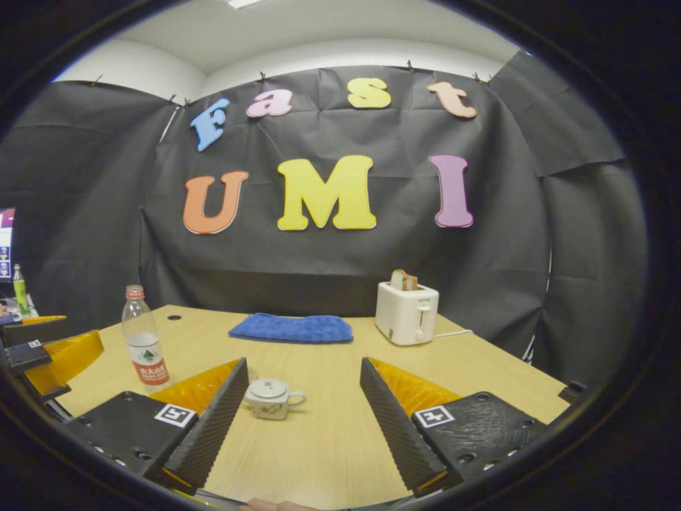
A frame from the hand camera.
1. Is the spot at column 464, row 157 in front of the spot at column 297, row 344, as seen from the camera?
No
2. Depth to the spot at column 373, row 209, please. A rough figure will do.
Its depth is about 796 mm.
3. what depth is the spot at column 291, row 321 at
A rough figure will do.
Around 694 mm.
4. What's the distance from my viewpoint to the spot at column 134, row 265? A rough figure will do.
It's 786 mm away.
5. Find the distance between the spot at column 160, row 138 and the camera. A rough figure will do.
Roughly 875 mm from the viewpoint.
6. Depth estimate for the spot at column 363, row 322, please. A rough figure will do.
779 mm from the camera.
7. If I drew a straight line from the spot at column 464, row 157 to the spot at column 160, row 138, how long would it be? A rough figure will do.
That's roughly 1604 mm.
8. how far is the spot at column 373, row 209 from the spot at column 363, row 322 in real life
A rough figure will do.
They're about 459 mm apart.
